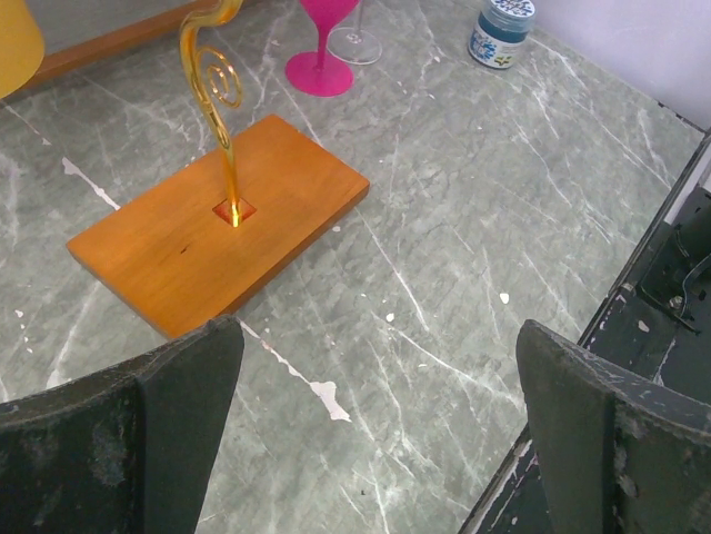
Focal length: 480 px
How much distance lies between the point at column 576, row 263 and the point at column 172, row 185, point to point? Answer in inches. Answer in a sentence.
The point at column 576, row 263 and the point at column 172, row 185 sit about 14.4 inches from each other.

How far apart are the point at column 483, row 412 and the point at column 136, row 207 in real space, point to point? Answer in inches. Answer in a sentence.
The Euclidean distance from the point at column 483, row 412 to the point at column 136, row 207 measures 12.2 inches.

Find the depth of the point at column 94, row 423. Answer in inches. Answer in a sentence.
The camera is separated from the point at column 94, row 423 by 3.2 inches.

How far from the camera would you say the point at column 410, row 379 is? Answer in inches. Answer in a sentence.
From the lens, the point at column 410, row 379 is about 14.2 inches away.

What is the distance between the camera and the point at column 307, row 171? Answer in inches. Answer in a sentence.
Along the camera's viewing axis, the point at column 307, row 171 is 16.9 inches out.

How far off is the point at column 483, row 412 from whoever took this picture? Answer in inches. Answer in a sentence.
The range from the camera to the point at column 483, row 412 is 14.0 inches.

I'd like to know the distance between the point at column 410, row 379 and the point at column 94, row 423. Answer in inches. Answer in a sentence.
The Euclidean distance from the point at column 410, row 379 to the point at column 94, row 423 measures 11.7 inches.

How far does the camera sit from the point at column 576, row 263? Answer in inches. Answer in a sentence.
The camera depth at the point at column 576, row 263 is 17.5 inches.

